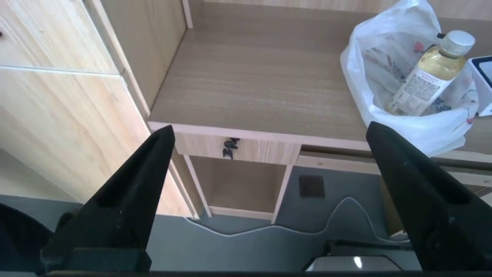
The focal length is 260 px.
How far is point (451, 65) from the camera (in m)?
0.41
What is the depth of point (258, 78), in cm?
57.7
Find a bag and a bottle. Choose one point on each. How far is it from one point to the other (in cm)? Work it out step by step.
Bag: at (392, 38), depth ≈ 59.0 cm
Bottle: at (440, 65), depth ≈ 41.0 cm
Offset across the image ≈ 12.1 cm
Depth offset = 59.0 - 41.0 = 18.0 cm
Distance = sqrt(offset across the image^2 + depth offset^2) = sqrt(12.1^2 + 18.0^2) = 21.7 cm
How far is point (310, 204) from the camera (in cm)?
114.4
